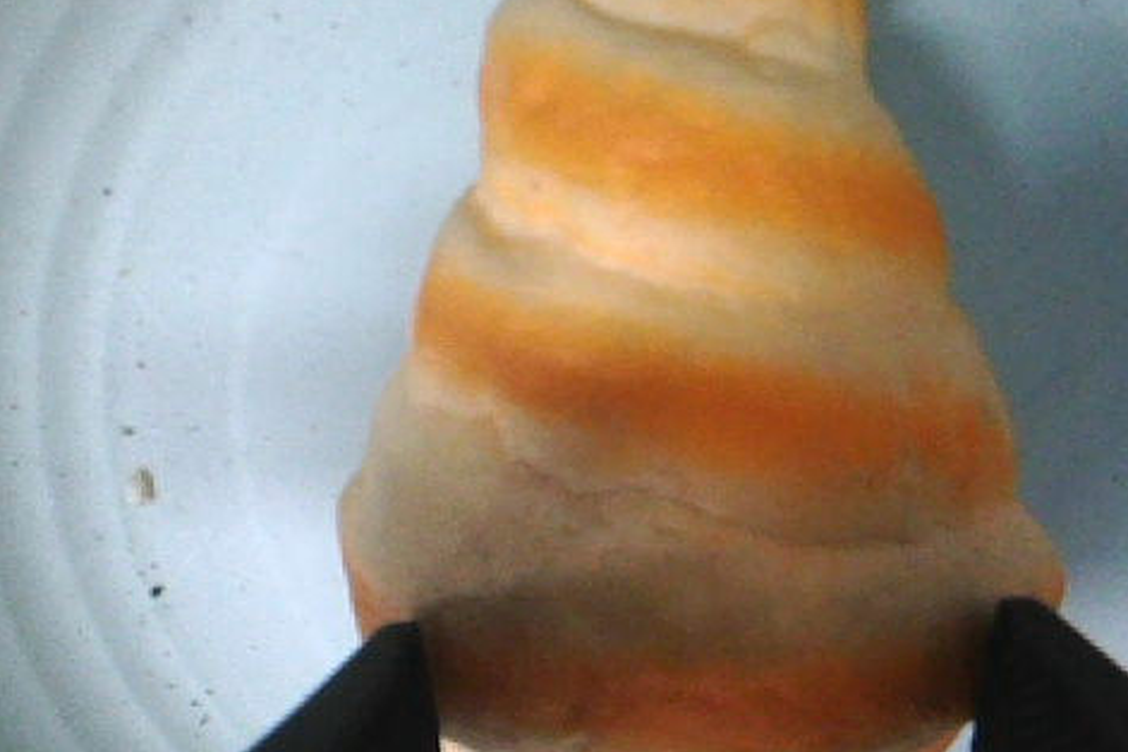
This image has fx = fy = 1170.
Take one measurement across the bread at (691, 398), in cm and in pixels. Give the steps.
Actual size ≈ 6.7 cm
Endpoints: (341, 515), (960, 309)
Size in the image = √((960 - 341)² + (515 - 309)²) = 652 px
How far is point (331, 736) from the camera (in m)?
0.090
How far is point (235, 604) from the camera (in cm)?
16.4
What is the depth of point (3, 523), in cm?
15.6
